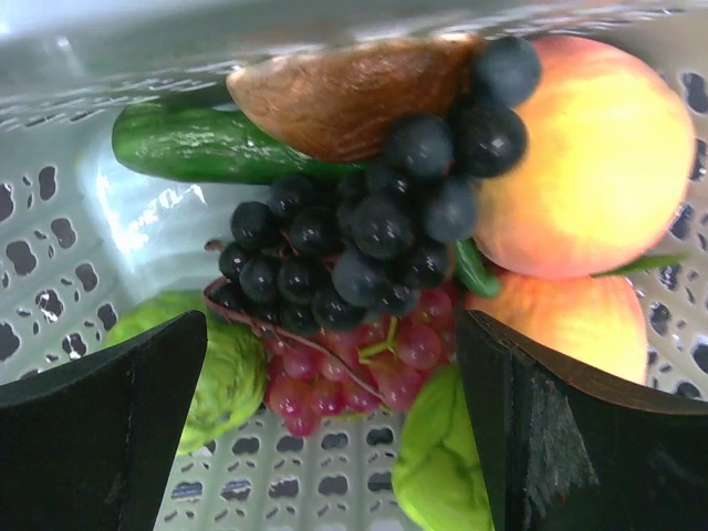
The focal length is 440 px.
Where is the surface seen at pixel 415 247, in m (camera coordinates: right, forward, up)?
(0.018, 0.131, 0.007)

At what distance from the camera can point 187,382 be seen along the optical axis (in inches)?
5.12

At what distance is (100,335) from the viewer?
20.0 cm

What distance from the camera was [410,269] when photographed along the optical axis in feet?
0.435

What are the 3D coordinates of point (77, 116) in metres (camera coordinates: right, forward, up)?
(-0.110, 0.171, 0.061)

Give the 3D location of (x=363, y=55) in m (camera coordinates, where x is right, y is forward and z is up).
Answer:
(0.002, 0.118, 0.058)

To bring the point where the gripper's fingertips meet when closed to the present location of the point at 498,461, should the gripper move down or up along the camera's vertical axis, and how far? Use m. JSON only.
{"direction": "down", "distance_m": 0.032}

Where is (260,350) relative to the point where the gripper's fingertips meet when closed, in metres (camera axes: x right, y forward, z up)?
(-0.034, 0.044, -0.019)

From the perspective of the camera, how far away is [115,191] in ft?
0.655

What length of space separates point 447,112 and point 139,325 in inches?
5.76

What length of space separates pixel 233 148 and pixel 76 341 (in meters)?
0.111

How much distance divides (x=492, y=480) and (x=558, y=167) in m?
0.090

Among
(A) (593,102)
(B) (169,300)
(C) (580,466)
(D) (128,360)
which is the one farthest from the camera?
(B) (169,300)

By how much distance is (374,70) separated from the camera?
0.392 ft

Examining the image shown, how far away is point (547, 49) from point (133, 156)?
149mm

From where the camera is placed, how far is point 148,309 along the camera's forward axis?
18.8 cm

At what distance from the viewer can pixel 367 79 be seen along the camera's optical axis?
12.1cm

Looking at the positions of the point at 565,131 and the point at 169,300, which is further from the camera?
the point at 169,300

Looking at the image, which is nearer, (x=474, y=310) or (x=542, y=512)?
(x=542, y=512)

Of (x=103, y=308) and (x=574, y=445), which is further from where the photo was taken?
(x=103, y=308)

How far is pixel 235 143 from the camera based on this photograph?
0.161 metres

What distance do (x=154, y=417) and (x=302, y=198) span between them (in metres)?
0.087

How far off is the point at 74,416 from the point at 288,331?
95 mm

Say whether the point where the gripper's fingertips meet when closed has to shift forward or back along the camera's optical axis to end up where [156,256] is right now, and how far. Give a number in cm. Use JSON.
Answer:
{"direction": "forward", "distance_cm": 6.5}

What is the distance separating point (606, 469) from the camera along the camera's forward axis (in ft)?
0.216

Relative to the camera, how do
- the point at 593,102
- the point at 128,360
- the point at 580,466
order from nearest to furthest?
the point at 580,466
the point at 128,360
the point at 593,102

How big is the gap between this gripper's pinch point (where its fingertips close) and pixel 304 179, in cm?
5.3
